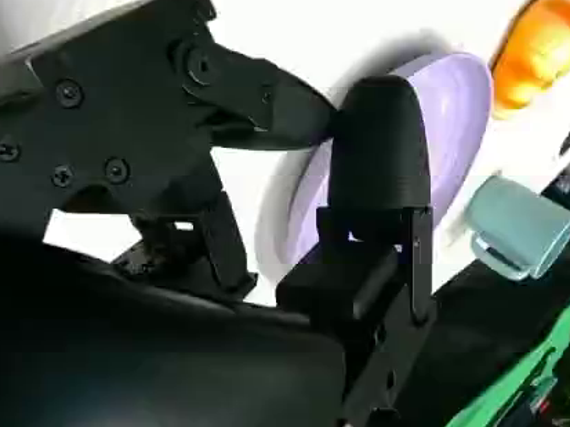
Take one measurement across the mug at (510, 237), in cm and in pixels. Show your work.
Physical size ≈ 8.7 cm
Endpoints: (494, 269), (534, 193)
Size in pixels = √((534 − 494)² + (269 − 193)²) = 86 px
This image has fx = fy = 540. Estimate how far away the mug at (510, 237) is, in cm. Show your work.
Distance = focal length × physical size ÷ size in pixels = 540 × 8.7 ÷ 86 = 54.6 cm
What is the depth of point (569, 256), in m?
1.099
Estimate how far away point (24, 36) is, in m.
0.159
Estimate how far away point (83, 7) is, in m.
0.167
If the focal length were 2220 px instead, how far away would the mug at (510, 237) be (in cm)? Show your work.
Distance = focal length × physical size ÷ size in pixels = 2220 × 8.7 ÷ 86 = 224.6 cm
